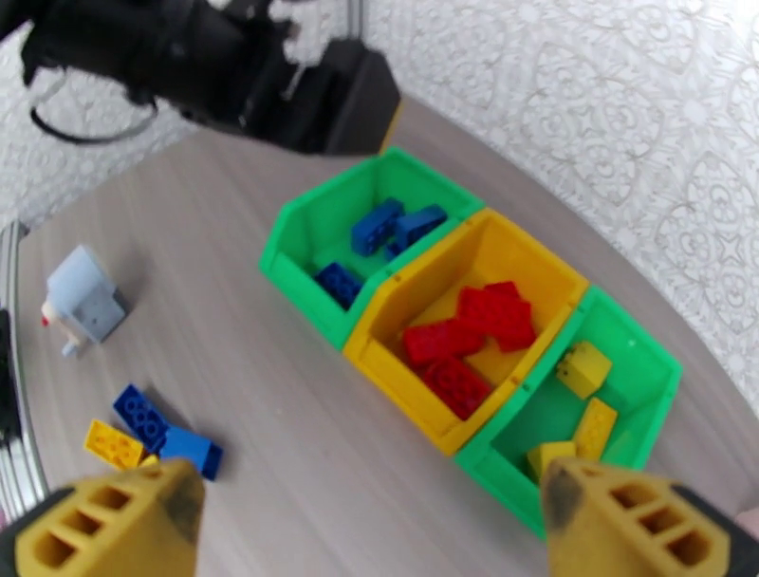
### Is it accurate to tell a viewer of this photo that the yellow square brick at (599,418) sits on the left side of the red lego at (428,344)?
No

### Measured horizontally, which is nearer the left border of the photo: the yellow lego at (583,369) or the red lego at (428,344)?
The red lego

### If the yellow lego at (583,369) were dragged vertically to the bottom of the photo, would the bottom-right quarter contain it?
Yes

